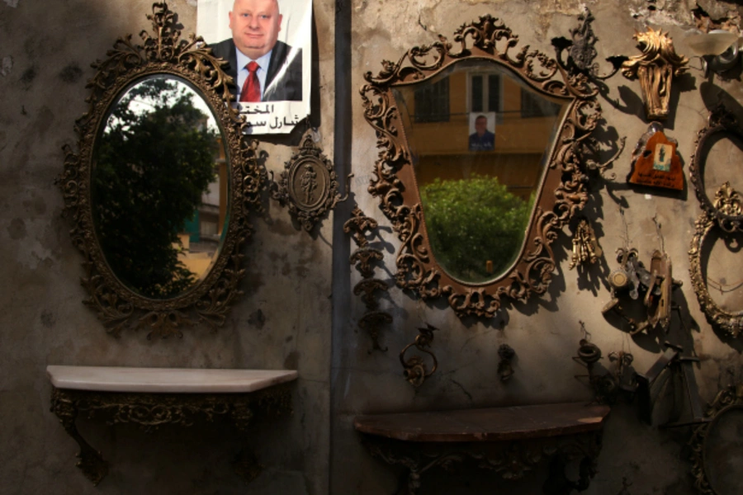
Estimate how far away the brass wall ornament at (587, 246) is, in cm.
442.2
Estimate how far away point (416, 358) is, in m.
4.191
